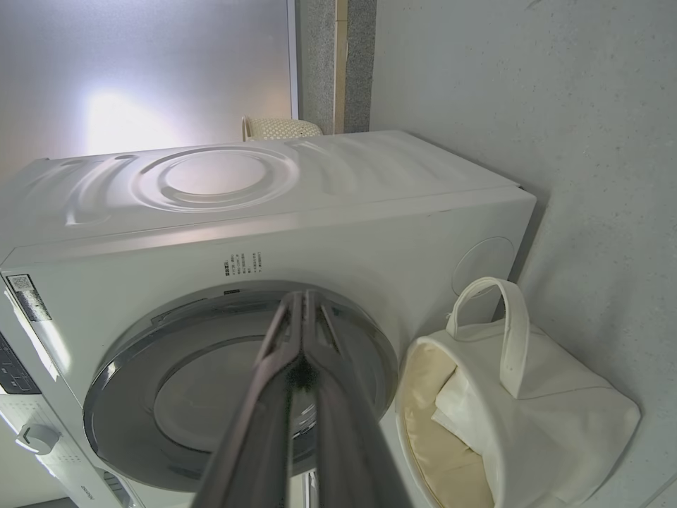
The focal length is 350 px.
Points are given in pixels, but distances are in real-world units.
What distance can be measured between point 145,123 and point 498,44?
1047 mm

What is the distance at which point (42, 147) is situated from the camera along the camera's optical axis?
3.326 feet

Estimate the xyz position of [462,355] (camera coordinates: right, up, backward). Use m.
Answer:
(0.163, -0.134, -0.473)

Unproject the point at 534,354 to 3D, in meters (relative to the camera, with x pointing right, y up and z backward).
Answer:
(0.261, -0.135, -0.485)

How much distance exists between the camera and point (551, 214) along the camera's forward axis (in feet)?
1.801

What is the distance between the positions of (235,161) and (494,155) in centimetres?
46.7

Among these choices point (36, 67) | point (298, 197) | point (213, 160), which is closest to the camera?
point (298, 197)

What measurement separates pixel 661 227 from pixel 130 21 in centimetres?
131.0

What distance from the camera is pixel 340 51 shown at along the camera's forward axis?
0.976 m

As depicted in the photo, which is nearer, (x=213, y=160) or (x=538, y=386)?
(x=538, y=386)

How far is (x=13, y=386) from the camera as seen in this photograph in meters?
0.424

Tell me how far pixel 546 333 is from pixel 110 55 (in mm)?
1313

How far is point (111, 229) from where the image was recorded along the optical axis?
0.402 m

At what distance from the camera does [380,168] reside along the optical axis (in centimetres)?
61.2

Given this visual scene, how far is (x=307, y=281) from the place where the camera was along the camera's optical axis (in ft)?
1.566

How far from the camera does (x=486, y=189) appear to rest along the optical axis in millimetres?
552

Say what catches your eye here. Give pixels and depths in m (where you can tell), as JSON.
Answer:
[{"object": "door", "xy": [193, 396]}, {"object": "basket", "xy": [561, 422], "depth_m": 0.425}]

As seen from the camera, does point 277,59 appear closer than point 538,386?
No
